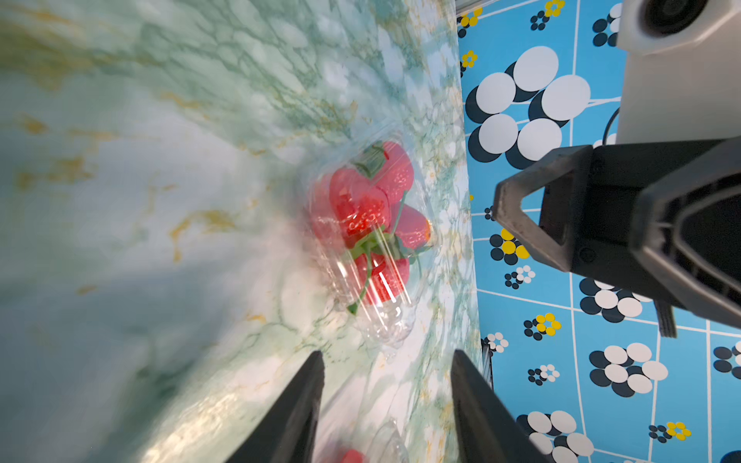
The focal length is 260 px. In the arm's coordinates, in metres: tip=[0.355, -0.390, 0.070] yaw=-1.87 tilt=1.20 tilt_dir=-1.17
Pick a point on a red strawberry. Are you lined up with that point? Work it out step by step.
Red strawberry: at (359, 203)
Going straight down, the gripper lands at: (276, 344)
Error right in the image ≈ 0.016 m
Error up in the image ≈ 0.063 m
Image right, in the arm's axes = (cos(yaw), sin(yaw)) = (cos(-1.87), sin(-1.87)) = (-0.295, -0.956)
Image up, in the arm's axes = (-sin(yaw), cos(yaw)) = (0.956, -0.295)
Move = error right * image right + error up * image up = 0.016 * (-0.295, -0.956) + 0.063 * (0.956, -0.295) = (0.056, -0.034) m
New position = tip + move = (0.355, -0.390) + (0.056, -0.034) = (0.411, -0.424) m
Length of the move = sqrt(0.056^2 + (-0.034)^2) = 0.066 m
Lined up (within 0.02 m)? 0.066 >= 0.02, so no
